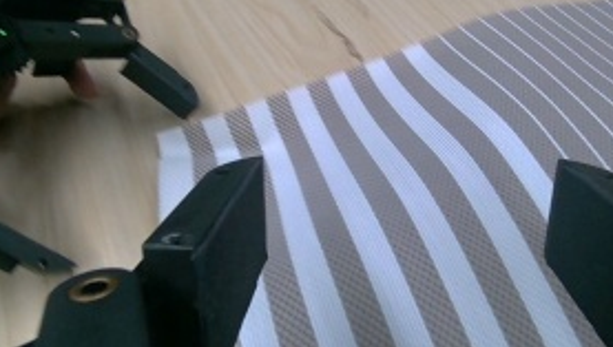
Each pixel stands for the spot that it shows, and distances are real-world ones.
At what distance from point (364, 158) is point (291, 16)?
0.127 m

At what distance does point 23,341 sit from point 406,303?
0.158 m

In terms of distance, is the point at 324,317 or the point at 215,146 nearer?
the point at 324,317

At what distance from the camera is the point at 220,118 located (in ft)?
0.886

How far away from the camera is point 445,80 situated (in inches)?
10.13

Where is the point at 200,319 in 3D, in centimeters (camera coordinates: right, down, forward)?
(-1.5, 2.1, 7.2)

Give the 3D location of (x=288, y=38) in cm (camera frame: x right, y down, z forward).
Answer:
(-1.0, -8.4, 29.9)

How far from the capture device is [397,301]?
7.34 inches

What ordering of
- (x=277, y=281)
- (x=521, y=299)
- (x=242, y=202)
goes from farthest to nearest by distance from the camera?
(x=277, y=281)
(x=521, y=299)
(x=242, y=202)

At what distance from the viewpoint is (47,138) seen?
28.2 centimetres

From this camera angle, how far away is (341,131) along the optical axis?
24.9 cm

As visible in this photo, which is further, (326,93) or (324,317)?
(326,93)

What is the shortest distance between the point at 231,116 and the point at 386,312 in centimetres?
14.0

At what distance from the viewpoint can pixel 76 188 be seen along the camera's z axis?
25.8cm

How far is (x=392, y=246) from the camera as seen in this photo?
0.203 metres

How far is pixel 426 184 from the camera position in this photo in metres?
0.220

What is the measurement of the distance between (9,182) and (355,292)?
0.194 meters

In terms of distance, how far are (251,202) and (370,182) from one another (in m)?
0.142

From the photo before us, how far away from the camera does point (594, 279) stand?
82 millimetres

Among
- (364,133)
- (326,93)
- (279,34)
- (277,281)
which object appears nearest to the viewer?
(277,281)

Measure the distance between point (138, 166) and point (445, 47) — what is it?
0.182 metres

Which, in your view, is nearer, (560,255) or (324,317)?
(560,255)

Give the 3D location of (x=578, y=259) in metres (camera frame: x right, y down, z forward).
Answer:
(0.052, 0.017, 0.087)
